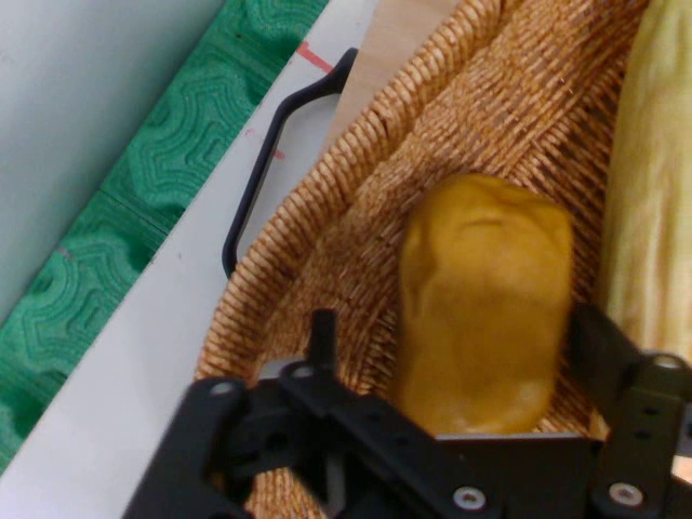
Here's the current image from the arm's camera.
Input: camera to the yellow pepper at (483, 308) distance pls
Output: About 187 millimetres.
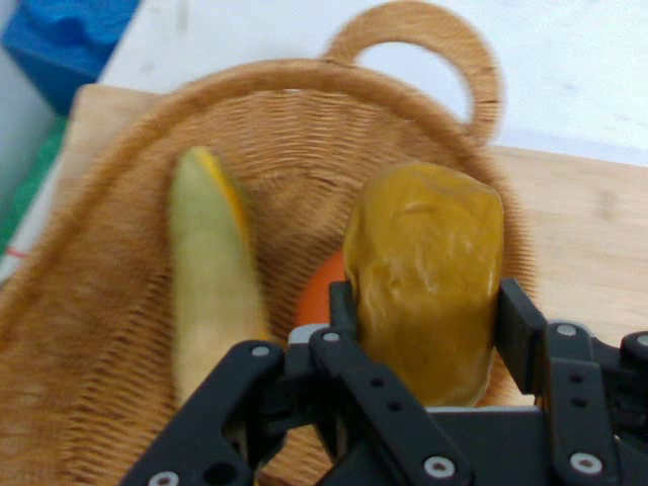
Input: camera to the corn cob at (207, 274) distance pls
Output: About 342 millimetres.
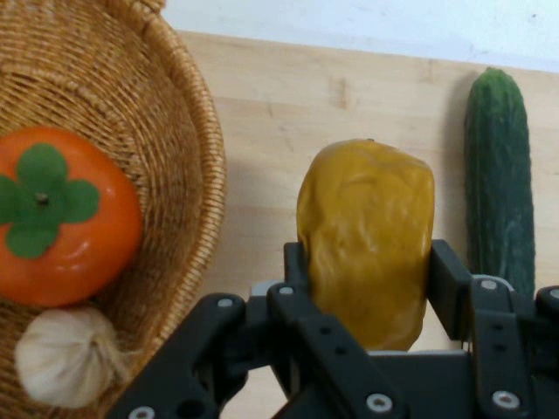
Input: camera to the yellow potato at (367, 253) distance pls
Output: About 171 millimetres.
